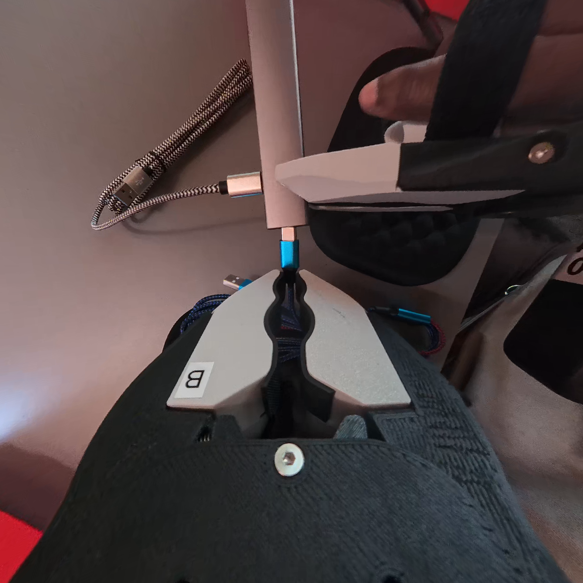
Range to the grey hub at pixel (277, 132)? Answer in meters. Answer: 0.115 m.
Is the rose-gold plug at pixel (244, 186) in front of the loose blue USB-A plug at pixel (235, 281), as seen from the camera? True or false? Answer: True.
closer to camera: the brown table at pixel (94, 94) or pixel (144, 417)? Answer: Pixel (144, 417).
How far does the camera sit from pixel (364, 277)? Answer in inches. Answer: 7.8 in.
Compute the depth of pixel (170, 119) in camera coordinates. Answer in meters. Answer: 0.216 m.
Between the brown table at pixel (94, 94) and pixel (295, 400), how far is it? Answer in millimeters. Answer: 315 mm.
